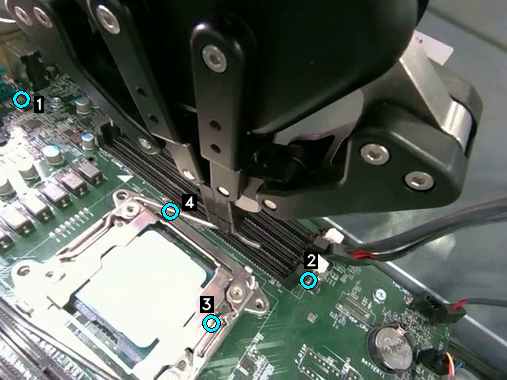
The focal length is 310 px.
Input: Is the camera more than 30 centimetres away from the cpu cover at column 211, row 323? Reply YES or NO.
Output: NO.
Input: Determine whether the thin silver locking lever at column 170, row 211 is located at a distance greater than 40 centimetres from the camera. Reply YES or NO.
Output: NO.
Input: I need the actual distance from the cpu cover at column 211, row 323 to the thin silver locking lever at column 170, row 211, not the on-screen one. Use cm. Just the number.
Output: 6.4
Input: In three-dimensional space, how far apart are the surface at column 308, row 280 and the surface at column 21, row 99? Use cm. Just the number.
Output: 20.3
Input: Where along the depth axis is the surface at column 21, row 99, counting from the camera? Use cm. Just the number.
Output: 19.1
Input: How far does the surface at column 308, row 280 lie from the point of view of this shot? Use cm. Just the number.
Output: 16.9
